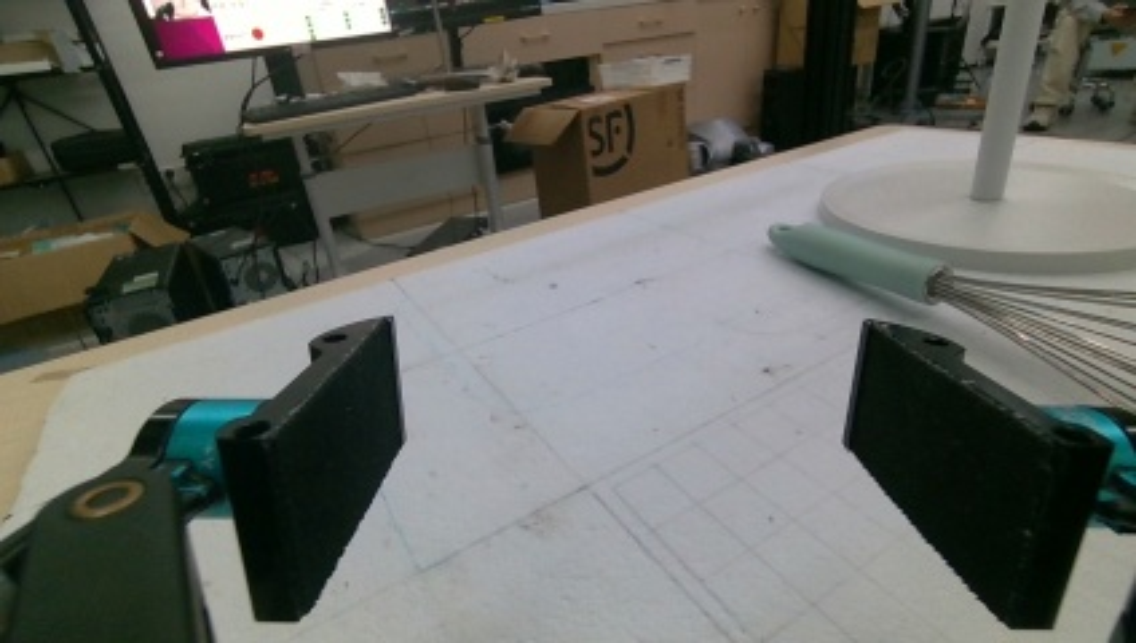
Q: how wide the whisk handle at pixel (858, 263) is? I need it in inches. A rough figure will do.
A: 1 inch
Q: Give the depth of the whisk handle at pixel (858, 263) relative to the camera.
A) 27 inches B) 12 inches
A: B)
